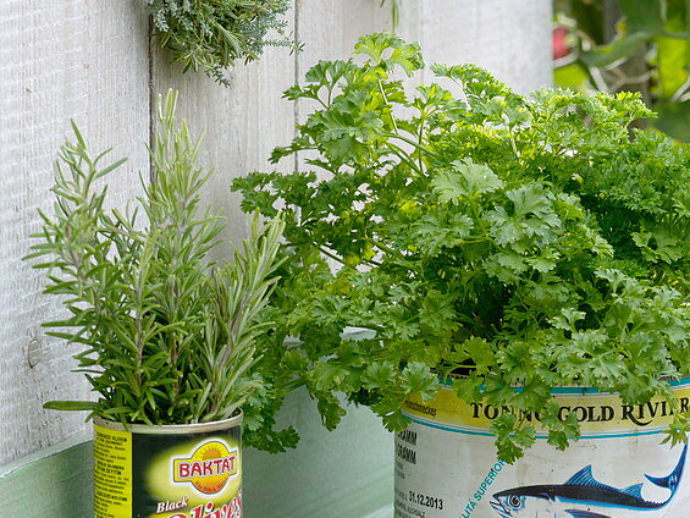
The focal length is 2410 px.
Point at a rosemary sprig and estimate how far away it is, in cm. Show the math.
Pixel: (155, 286)
Endpoints: (77, 127), (196, 420)
Apparent size = sqrt((196 - 77)^2 + (420 - 127)^2) = 316 px
Actual size ≈ 17.6 cm
Distance = focal length * actual size / apparent size = 2410 * 17.6 / 316 = 134.2 cm
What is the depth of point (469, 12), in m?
1.805
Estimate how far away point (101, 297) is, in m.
1.327
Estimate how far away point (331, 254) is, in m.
1.486
